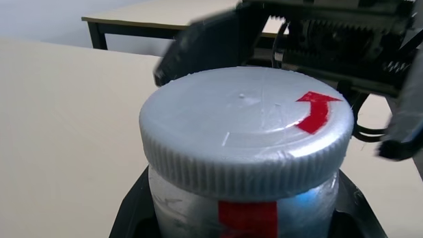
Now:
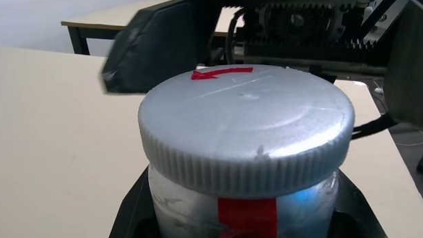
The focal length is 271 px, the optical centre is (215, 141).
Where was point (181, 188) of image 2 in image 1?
moved
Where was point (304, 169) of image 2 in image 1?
on the gripper
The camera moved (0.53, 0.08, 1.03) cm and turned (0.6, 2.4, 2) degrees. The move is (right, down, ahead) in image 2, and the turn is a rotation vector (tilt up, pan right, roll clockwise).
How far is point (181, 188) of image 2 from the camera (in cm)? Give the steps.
Match in image 1: it moved, so can't triangulate
Depth by eye ~ 7.2 cm
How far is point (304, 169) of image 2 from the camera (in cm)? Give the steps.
Match in image 1: it moves with the camera, so can't triangulate
Depth by eye ~ 6.2 cm
